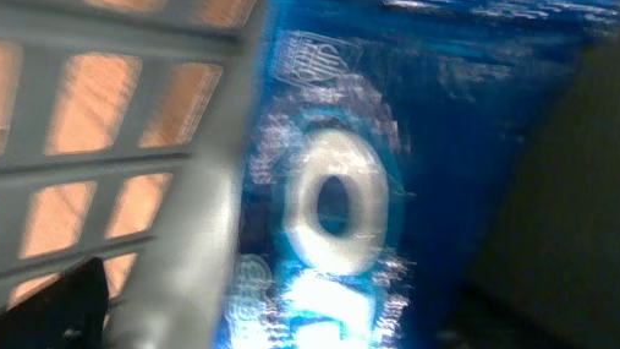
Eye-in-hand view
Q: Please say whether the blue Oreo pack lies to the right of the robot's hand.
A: Yes.
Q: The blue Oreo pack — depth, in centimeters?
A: 6.4 cm.
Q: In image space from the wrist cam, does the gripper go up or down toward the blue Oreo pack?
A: Up.
